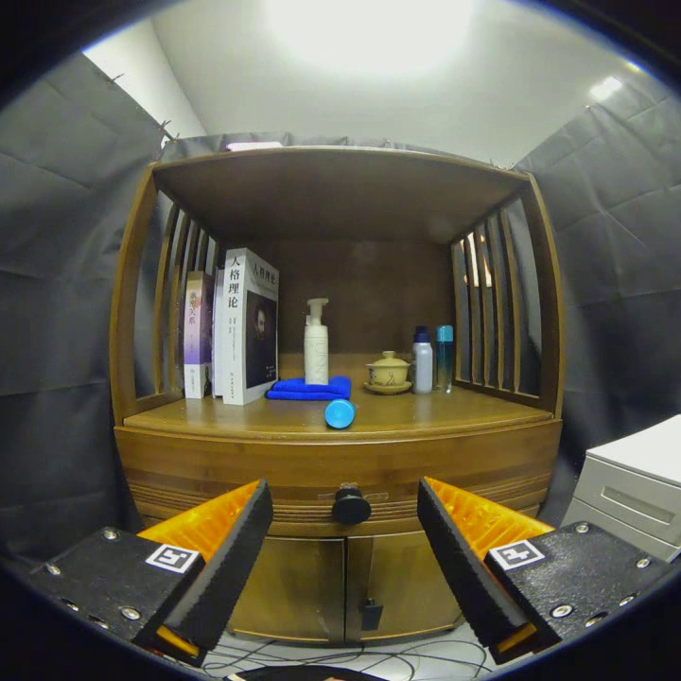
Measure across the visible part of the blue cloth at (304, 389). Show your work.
Real size ≈ 13.8 cm
Edges: (267, 391), (350, 387)
Apparent size = √((350 - 267)² + (391 - 387)²) = 83 px
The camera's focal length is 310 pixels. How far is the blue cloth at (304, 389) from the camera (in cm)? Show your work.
Depth = focal length × real size / apparent size = 310 × 13.8 / 83 = 51.5 cm
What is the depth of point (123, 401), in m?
0.299
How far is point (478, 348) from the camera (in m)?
0.576
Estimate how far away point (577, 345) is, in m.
0.943
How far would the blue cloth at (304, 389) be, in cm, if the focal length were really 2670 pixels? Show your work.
Depth = focal length × real size / apparent size = 2670 × 13.8 / 83 = 443.9 cm
